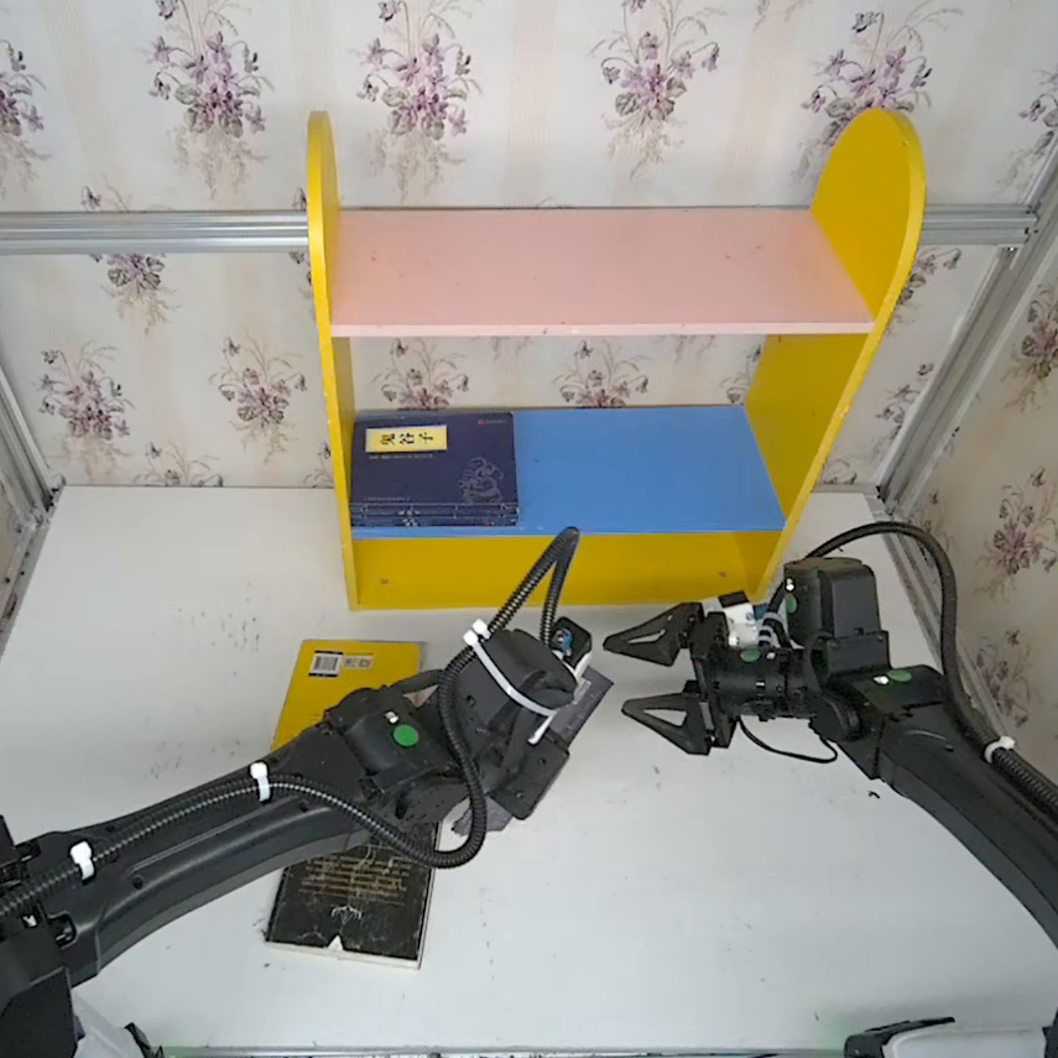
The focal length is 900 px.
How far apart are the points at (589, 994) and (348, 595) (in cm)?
50.9
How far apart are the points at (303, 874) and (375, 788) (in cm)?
41.2
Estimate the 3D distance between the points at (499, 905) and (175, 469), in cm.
73.6
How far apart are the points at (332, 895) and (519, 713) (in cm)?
38.2
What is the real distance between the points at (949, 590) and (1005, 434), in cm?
51.0
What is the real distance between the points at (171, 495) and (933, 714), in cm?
98.5
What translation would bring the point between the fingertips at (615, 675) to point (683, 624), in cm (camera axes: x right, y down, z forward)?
4.3, -5.0, -7.1
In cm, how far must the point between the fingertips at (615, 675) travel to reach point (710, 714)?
9.9
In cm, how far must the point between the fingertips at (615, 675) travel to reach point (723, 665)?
10.8
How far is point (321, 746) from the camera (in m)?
0.524
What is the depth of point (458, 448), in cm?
103.0
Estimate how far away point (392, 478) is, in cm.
101.8
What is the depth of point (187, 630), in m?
1.088
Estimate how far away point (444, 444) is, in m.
1.033
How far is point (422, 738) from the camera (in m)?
0.546
